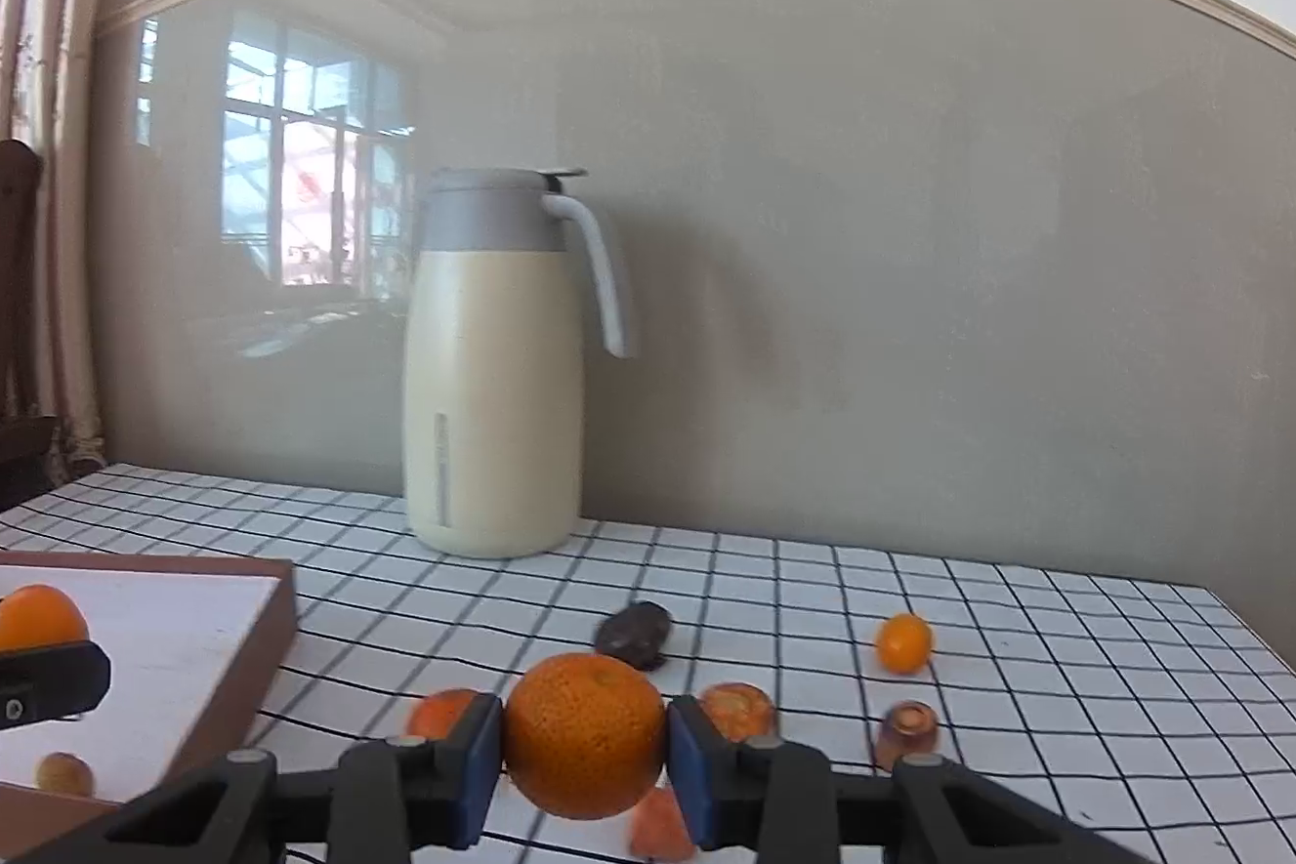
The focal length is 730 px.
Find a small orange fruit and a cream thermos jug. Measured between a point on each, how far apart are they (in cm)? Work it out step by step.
Small orange fruit: at (583, 720), depth ≈ 13.0 cm
Cream thermos jug: at (491, 376), depth ≈ 47.0 cm
Gap across the image ≈ 15.3 cm
Depth gap = 47.0 - 13.0 = 34.0 cm
Distance = √(gap across the image² + depth gap²) = √(15.3² + 34.0²) = 37.3 cm
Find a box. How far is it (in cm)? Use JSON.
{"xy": [198, 636], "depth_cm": 38.3}
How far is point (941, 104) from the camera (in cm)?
45.0
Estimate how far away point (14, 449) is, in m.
0.609
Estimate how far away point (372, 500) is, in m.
0.625
